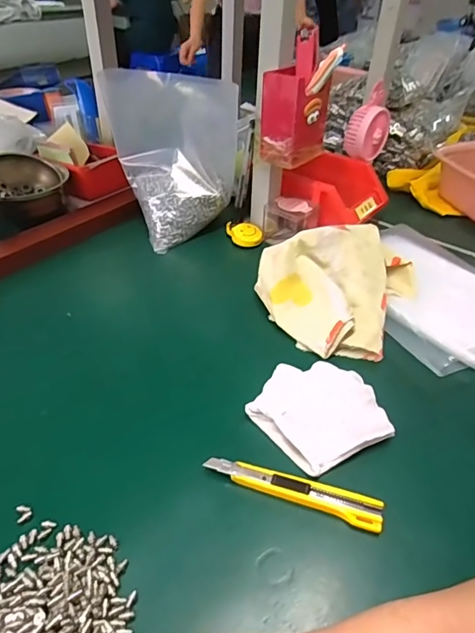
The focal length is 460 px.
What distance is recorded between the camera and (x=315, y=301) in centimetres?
49.8

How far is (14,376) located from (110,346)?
11.0cm

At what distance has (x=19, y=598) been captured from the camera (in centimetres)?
28.5

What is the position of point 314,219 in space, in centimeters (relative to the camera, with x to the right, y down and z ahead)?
(10.7, -13.5, 63.8)

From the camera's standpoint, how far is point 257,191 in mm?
634

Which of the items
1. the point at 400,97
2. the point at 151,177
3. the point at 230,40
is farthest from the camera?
the point at 230,40

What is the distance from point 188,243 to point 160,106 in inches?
7.21

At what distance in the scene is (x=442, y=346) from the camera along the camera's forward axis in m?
0.47

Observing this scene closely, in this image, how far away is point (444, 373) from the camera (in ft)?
1.49

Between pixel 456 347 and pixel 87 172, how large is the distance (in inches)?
21.67

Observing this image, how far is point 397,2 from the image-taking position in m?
0.69

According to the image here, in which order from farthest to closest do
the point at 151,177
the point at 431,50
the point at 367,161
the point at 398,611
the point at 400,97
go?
the point at 431,50 > the point at 400,97 > the point at 367,161 > the point at 151,177 > the point at 398,611

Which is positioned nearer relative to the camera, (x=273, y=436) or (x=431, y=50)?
(x=273, y=436)

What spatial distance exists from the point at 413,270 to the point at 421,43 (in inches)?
53.39

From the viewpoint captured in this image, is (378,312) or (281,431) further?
(378,312)

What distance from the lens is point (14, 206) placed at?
62.5cm

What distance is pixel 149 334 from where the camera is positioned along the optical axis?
0.57 m

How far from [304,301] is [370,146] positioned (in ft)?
1.10

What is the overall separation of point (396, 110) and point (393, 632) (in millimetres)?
844

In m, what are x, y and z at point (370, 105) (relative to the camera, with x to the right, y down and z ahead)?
(0.200, -0.316, 0.683)

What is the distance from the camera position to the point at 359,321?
0.48m

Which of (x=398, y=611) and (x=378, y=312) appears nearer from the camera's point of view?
(x=398, y=611)

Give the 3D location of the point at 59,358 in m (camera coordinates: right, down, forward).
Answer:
(-0.209, 0.049, 0.534)
